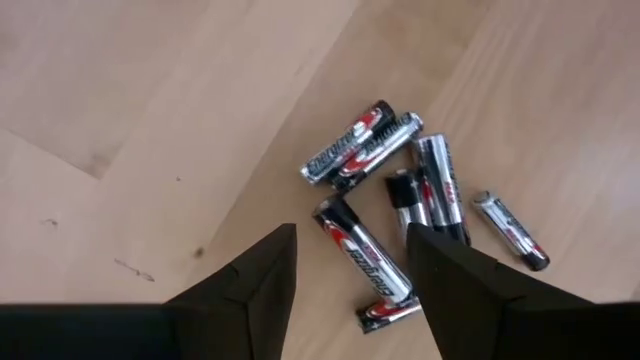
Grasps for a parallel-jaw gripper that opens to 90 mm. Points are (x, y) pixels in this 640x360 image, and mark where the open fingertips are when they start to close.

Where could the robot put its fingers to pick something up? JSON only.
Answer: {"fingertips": [[298, 252], [473, 175]]}

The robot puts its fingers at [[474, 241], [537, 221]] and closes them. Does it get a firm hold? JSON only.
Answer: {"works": false, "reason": "slips"}

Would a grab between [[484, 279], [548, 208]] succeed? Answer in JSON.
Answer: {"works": true}

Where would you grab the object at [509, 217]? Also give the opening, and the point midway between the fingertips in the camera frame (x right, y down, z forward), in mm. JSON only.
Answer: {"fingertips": [[481, 256], [530, 205]], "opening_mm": 32, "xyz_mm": [81, 21, 142]}

